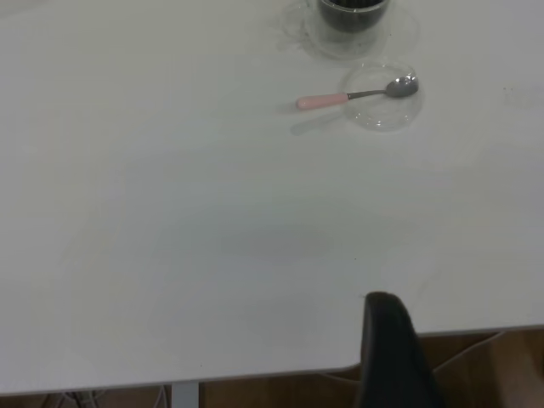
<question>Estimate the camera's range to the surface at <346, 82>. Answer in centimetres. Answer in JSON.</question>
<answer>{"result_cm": 57.9}</answer>
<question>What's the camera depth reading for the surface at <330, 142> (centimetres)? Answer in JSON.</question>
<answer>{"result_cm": 54.7}</answer>
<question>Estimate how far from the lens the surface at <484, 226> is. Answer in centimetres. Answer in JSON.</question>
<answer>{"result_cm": 50.3}</answer>
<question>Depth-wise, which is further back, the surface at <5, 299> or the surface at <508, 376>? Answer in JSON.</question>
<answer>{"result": "surface at <508, 376>"}</answer>
